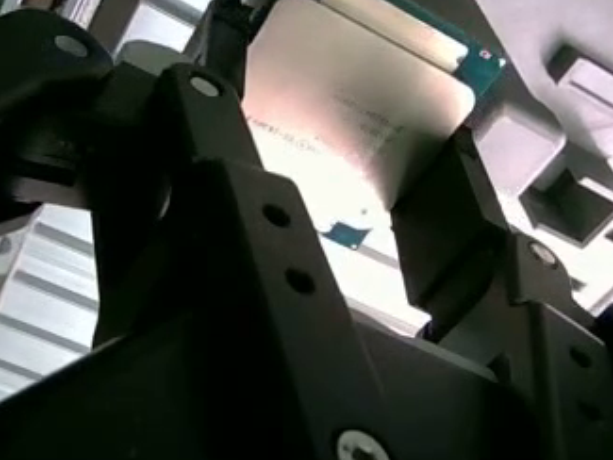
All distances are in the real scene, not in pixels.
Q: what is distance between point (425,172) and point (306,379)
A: about 0.089 m
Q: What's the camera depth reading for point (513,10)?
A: about 0.344 m
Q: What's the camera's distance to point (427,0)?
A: about 0.328 m
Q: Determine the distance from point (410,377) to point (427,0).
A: about 0.272 m
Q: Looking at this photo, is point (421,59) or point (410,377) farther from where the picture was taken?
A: point (421,59)
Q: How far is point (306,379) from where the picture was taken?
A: about 0.069 m
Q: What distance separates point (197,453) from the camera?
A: about 0.068 m
